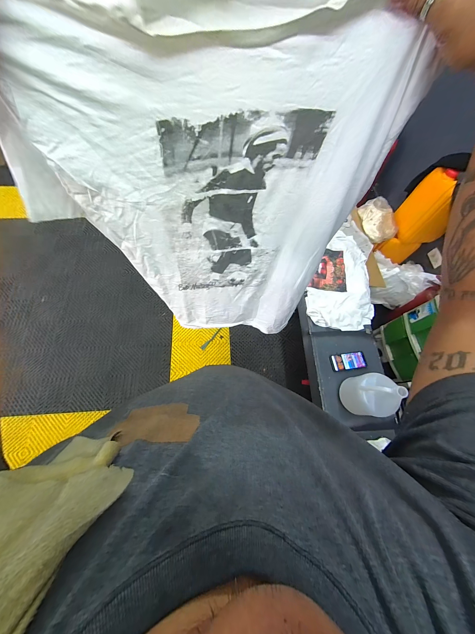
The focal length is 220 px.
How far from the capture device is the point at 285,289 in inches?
23.03

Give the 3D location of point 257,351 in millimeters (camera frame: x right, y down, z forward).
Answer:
(145, 242, 1566)

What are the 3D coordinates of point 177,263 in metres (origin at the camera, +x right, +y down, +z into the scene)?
(-0.138, -0.122, 0.502)

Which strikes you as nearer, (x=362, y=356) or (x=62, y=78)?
(x=62, y=78)

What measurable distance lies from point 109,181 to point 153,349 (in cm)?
134.8

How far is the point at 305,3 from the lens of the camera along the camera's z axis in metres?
0.209

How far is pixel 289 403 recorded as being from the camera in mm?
333

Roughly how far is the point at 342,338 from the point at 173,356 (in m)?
1.082

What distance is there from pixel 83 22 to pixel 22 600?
0.421 metres

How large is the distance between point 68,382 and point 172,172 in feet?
5.405

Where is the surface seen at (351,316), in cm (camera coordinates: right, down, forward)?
(58.4, -0.5, 113.1)

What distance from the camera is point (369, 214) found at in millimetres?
1406

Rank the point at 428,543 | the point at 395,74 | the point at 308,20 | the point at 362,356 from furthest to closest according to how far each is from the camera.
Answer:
the point at 362,356, the point at 395,74, the point at 308,20, the point at 428,543

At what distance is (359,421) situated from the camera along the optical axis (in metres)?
0.948

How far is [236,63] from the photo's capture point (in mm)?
243

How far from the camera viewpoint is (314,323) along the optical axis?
1.116 meters

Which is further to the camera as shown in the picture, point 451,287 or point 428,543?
point 451,287

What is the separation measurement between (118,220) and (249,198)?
0.229m

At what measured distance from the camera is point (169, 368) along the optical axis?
4.966 ft

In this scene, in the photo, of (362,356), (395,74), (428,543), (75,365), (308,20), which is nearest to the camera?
(428,543)

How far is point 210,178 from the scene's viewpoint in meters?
0.346

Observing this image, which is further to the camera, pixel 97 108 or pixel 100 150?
pixel 100 150

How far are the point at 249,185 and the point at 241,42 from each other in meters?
0.149
